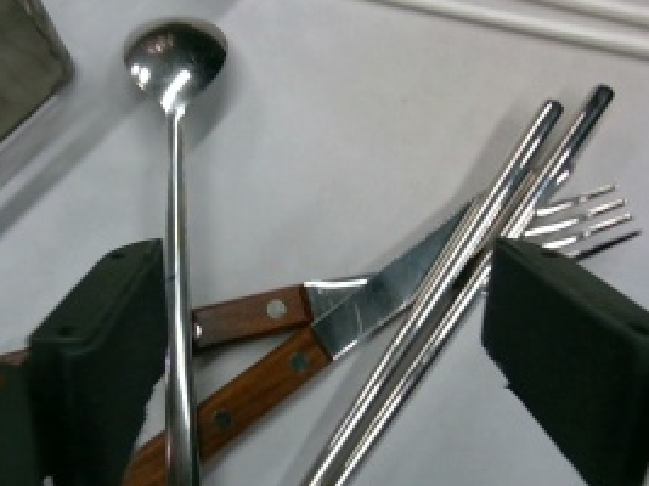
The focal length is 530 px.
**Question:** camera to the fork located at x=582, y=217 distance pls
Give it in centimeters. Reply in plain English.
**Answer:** In camera coordinates, the fork located at x=582, y=217 has a depth of 19.1 centimeters.

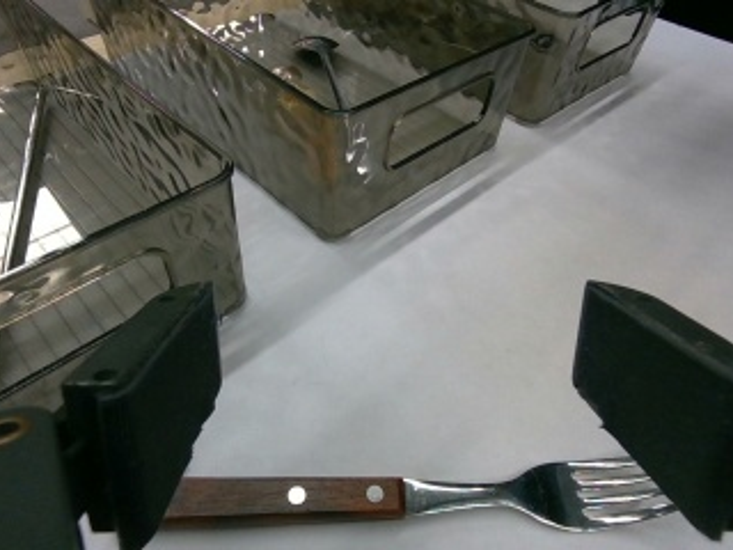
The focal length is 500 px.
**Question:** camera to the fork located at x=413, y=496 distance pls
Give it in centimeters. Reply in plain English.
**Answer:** In camera coordinates, the fork located at x=413, y=496 has a depth of 17.8 centimeters.

